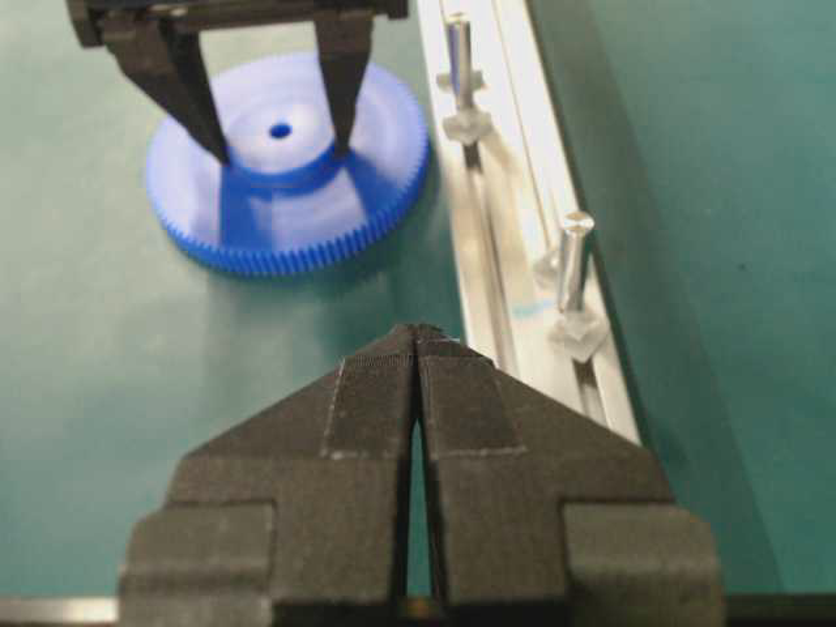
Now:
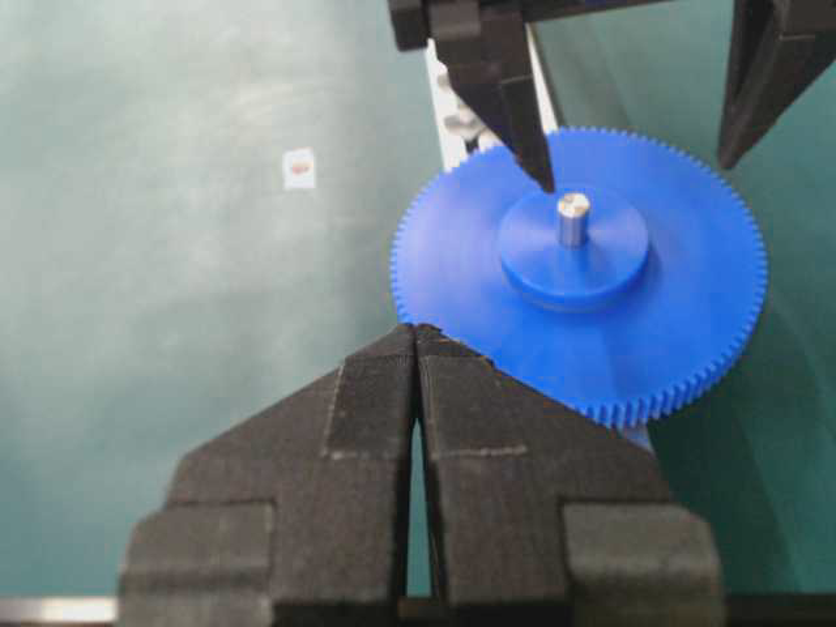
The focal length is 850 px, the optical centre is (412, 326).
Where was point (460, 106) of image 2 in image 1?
[457, 107]
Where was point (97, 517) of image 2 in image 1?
[81, 526]
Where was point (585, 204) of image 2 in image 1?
[589, 224]
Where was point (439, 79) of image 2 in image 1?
[438, 76]
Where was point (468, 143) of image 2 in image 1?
[467, 149]
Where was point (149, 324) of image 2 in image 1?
[136, 324]
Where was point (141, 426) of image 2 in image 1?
[128, 431]
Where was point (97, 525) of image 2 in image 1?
[81, 534]
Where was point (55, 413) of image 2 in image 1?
[39, 415]
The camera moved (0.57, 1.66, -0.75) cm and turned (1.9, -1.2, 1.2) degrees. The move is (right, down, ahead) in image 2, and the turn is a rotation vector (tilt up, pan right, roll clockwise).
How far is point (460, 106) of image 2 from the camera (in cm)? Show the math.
Match in image 1: (457, 107)
Lens distortion: small
With the camera's turn undone = (457, 107) rotated by (-1.9, 1.2, -1.2) degrees = (470, 135)
Shift in y = 135 - 106 = 29 px
Pixels from centre = 135 - 326 = -191 px
Depth = (focal length * move down - pixels from centre * move ahead) / shift = (850 * 1.66 - (-191) * (-0.75)) / 29 = (1411 - 143.25) / 29 = 1267.75 / 29 = 43.7 cm
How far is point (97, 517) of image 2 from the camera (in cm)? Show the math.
Match in image 1: (81, 526)
Lens distortion: small
With the camera's turn undone = (81, 526) rotated by (-1.9, 1.2, -1.2) degrees = (103, 561)
Shift in y = 561 - 517 = 44 px
Pixels from centre = 561 - 326 = 235 px
Depth = (focal length * move down - pixels from centre * move ahead) / shift = (850 * 1.66 - 235 * (-0.75)) / 44 = (1411 - (-176.25)) / 44 = 1587.25 / 44 = 36.1 cm
